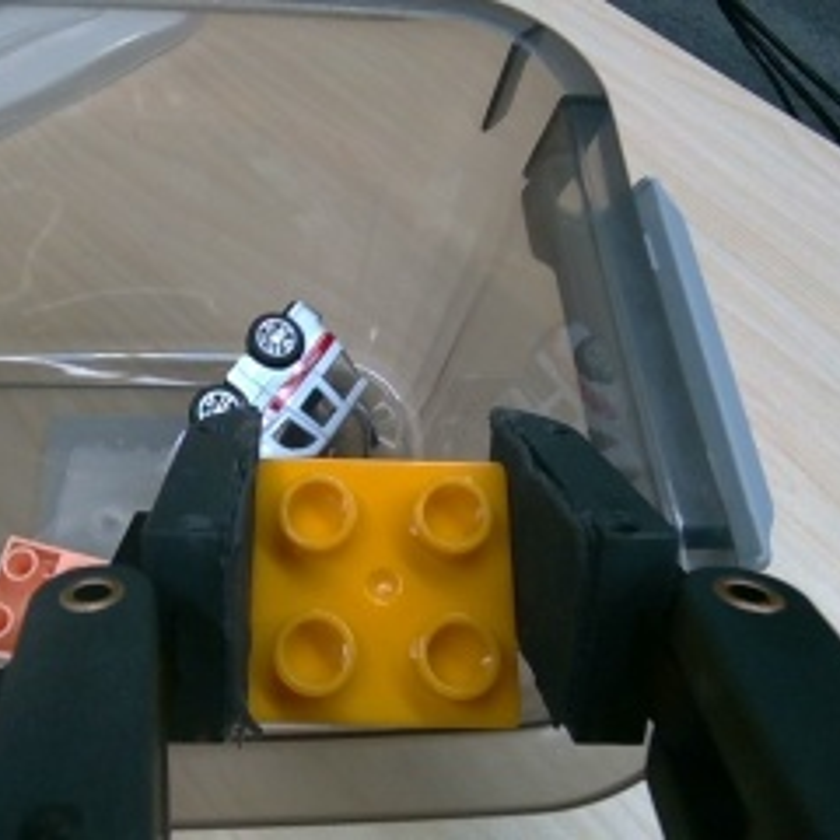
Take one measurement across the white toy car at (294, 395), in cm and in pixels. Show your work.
True span ≈ 3.3 cm
Endpoints: (247, 359), (338, 430)
Span in the image = √((338 - 247)² + (430 - 359)²) = 115 px
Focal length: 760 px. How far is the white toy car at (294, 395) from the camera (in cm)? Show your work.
Distance from the camera = focal length × true span / span in the image = 760 × 3.3 / 115 = 21.8 cm
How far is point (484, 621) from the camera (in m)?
0.09
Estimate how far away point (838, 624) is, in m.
0.24
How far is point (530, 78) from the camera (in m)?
0.16
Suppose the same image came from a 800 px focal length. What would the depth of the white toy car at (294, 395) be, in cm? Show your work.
Distance from the camera = focal length × true span / span in the image = 800 × 3.3 / 115 = 23.0 cm
